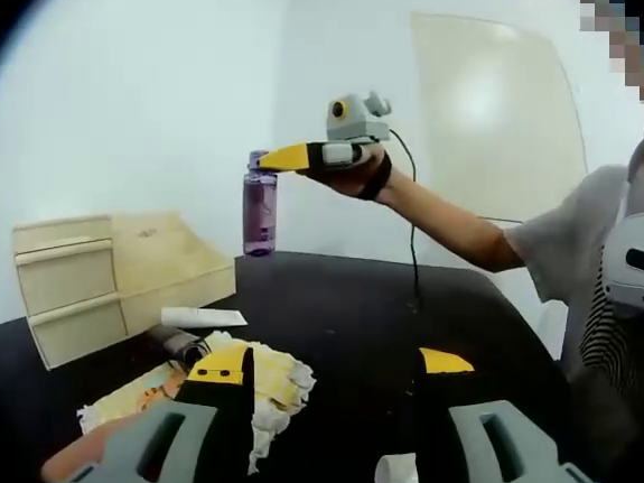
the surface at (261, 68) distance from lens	66.6 cm.
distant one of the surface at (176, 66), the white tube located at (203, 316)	The surface at (176, 66).
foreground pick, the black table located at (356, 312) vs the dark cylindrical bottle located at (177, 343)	The dark cylindrical bottle.
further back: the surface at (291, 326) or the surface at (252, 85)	The surface at (252, 85).
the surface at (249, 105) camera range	65.5 cm.
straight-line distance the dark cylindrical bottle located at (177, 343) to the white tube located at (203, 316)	13.3 cm.
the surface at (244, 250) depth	24.2 cm.
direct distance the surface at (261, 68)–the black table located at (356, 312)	83.8 cm.
